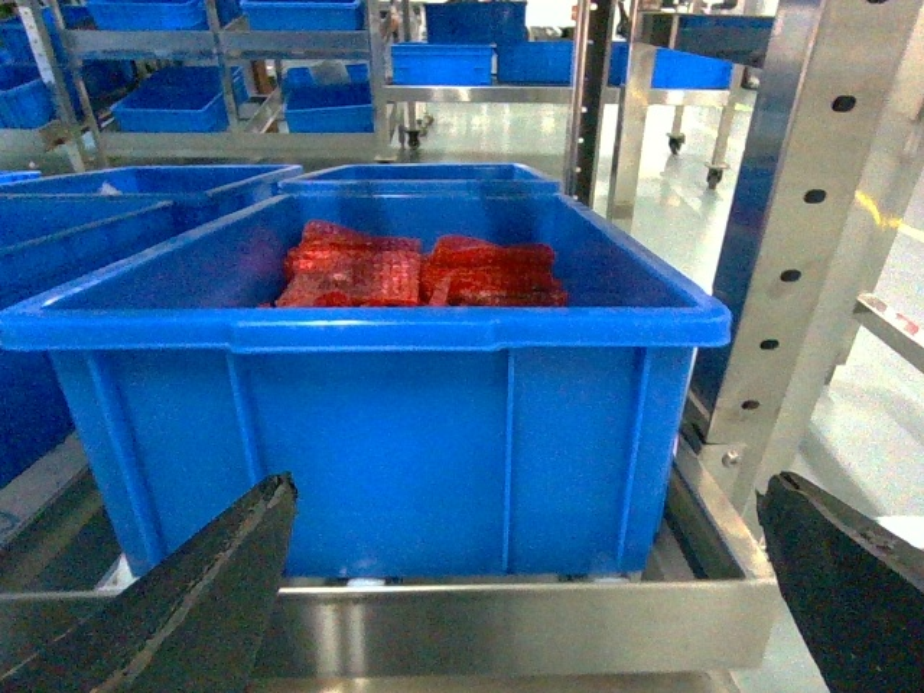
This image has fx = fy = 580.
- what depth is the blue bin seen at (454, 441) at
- It's 0.298 m away.
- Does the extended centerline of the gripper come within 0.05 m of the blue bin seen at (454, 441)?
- Nope
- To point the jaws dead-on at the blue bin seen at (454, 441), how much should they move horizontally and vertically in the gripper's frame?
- Move 0.021 m to the left and 0.115 m down.
